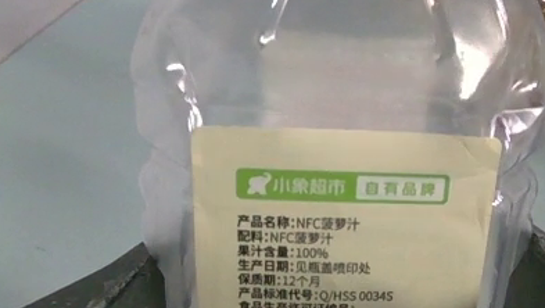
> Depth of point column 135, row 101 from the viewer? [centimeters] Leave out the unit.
60.3
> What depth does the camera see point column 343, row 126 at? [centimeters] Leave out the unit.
9.4
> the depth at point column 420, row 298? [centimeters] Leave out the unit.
10.4
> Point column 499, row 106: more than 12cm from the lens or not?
no
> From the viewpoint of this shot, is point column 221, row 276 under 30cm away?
yes
